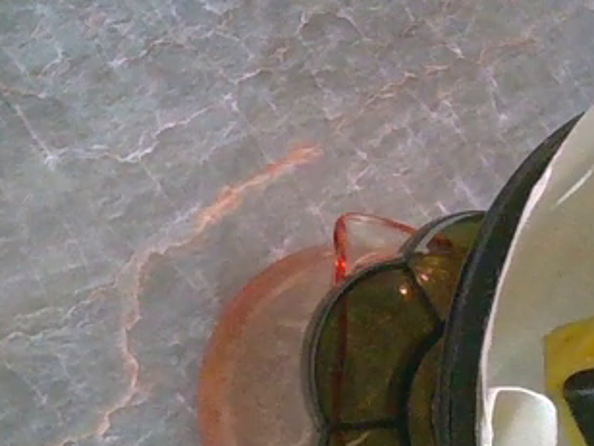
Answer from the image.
Find the depth of the surface at 226,271. Measure in m. Answer in a sentence.
Seen from the camera, the surface at 226,271 lies at a depth of 0.257 m.
what's the gap in depth from the surface at 58,290 to the surface at 375,209
Measure in m. Answer in a sentence.
From the camera, the surface at 375,209 is more distant than the surface at 58,290 by 0.041 m.
Can you see whether the surface at 488,429 or the surface at 22,244 is farther from the camera? Answer in a sentence.
Checking the surface at 488,429 against the surface at 22,244, the farther from the camera turns out to be the surface at 22,244.
If I drew a straight line from the surface at 22,244 to the surface at 58,290, how long would it be (m)? Answer in a sentence.
distance from the surface at 22,244 to the surface at 58,290 is roughly 0.018 m
Find the real distance, not the image one, between the surface at 226,271 and the surface at 375,209. Measure in m. Answer in a sentence.
A straight line from the surface at 226,271 to the surface at 375,209 would be 0.061 m long.
What is the distance between the camera and the surface at 276,381 (m)? Answer in a sentence.
The surface at 276,381 has a depth from the camera of 0.251 m.
